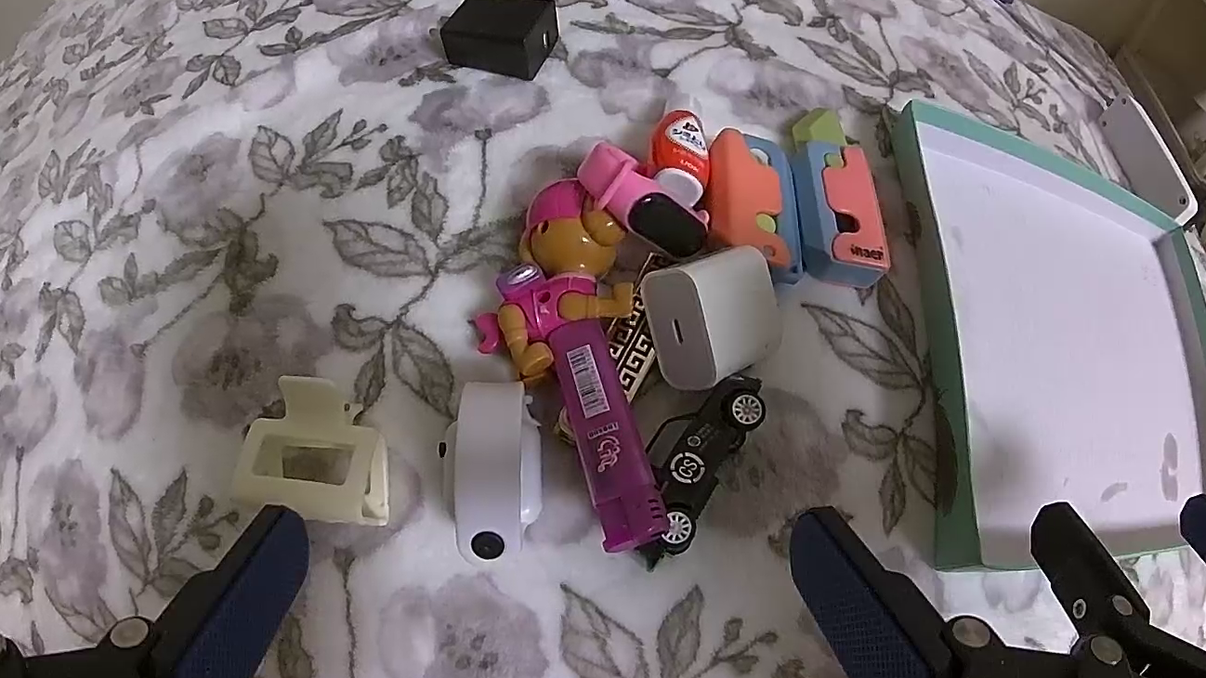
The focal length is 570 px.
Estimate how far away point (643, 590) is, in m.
0.19
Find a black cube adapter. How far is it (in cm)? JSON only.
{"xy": [504, 33], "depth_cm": 25.5}
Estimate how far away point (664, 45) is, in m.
0.28
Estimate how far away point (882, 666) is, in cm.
6.7
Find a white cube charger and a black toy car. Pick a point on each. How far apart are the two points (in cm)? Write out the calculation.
White cube charger: at (711, 310), depth ≈ 18.1 cm
Black toy car: at (731, 411), depth ≈ 17.5 cm
Offset in the image plane ≈ 3.3 cm
Depth offset = 18.1 − 17.5 = 0.6 cm
Distance = √(offset in the image plane² + depth offset²) = √(3.3² + 0.6²) = 3.4 cm
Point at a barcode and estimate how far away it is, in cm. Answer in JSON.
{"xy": [582, 360], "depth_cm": 19.1}
